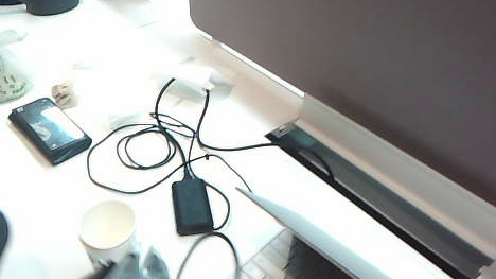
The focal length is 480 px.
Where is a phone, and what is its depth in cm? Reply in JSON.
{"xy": [58, 139], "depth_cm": 84.8}
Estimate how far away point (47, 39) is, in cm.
121.3
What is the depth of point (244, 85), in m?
1.005
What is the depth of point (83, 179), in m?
0.793
